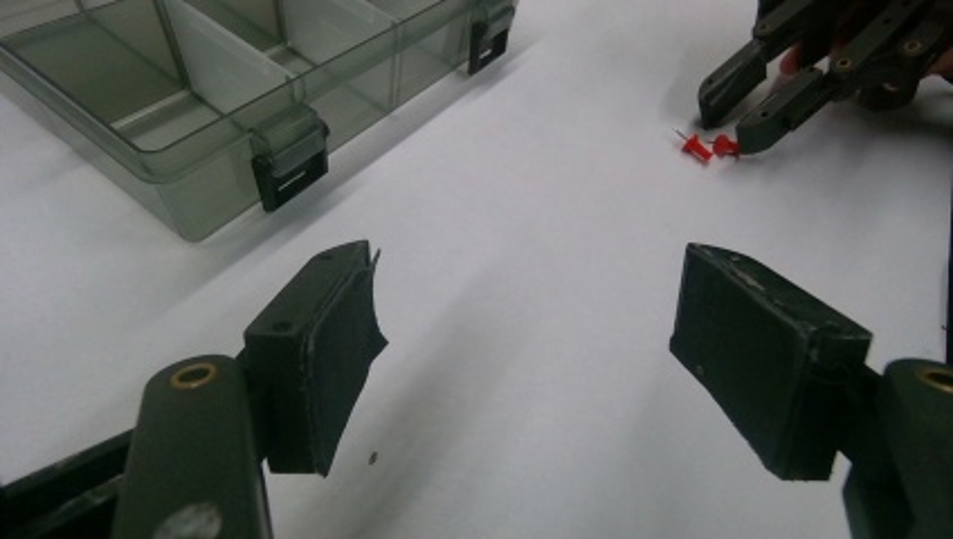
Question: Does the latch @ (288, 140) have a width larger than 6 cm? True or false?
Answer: false

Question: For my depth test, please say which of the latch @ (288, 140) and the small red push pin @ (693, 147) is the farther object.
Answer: small red push pin

